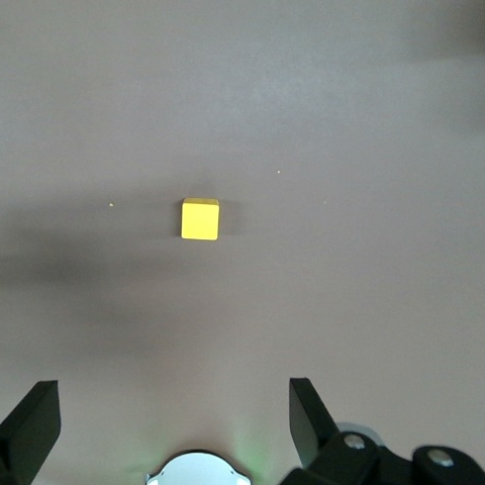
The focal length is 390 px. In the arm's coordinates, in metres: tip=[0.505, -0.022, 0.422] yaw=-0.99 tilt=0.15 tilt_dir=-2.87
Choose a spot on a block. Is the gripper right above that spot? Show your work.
Block: pixel (201, 212)
Spot straight below the gripper: (202, 215)
Error right in the image ≈ -0.002 m
Error up in the image ≈ 0.004 m
Image right, in the arm's axes = (cos(yaw), sin(yaw)) = (cos(-0.99), sin(-0.99)) = (0.549, -0.836)
Image up, in the arm's axes = (-sin(yaw), cos(yaw)) = (0.836, 0.549)
Move = error right * image right + error up * image up = -0.002 * (0.549, -0.836) + 0.004 * (0.836, 0.549) = (0.002, 0.004) m
Goal = tip + move = (0.505, -0.022) + (0.002, 0.004) = (0.507, -0.018) m
Length of the move = sqrt(0.002^2 + 0.004^2) = 0.004 m
Lined up (within 0.02 m)? 0.004 < 0.02, so yes
